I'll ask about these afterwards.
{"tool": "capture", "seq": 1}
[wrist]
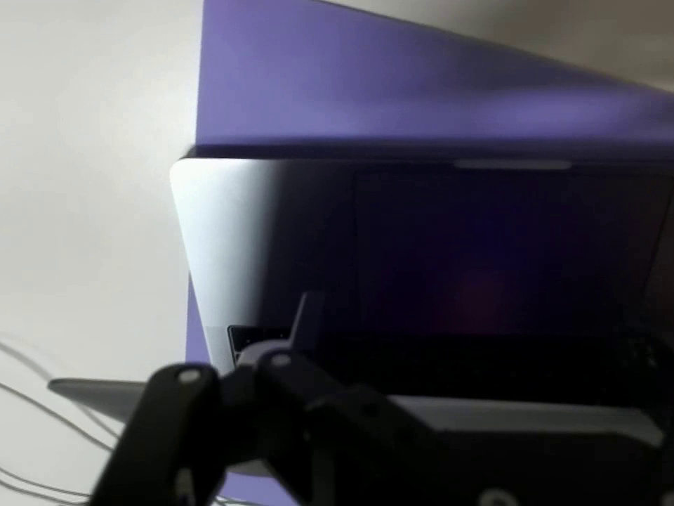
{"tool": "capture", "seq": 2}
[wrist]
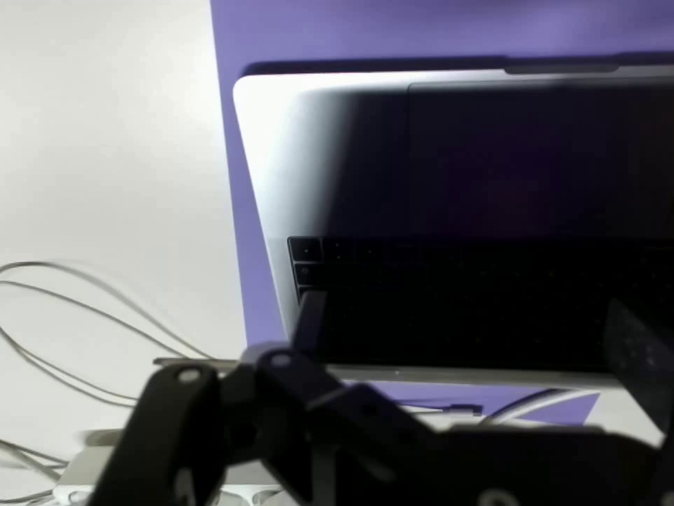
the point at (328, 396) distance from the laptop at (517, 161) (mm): 206
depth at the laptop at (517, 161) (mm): 263
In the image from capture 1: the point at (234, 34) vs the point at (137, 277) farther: point at (137, 277)
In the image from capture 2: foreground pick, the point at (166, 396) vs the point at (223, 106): point at (166, 396)
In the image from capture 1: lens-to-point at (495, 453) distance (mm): 87
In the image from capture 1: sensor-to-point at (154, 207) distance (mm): 264
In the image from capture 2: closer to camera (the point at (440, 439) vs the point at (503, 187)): point at (440, 439)
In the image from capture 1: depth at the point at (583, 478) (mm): 82
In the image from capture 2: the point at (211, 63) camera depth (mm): 259
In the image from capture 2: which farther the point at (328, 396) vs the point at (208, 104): point at (208, 104)
